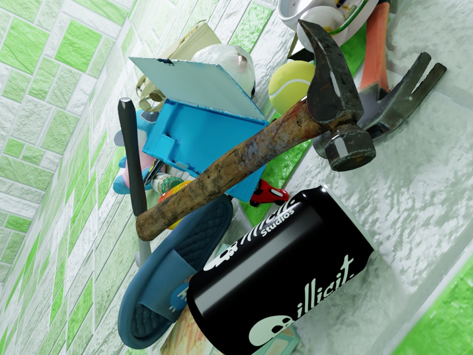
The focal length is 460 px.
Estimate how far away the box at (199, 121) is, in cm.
55.8
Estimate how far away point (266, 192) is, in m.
0.527
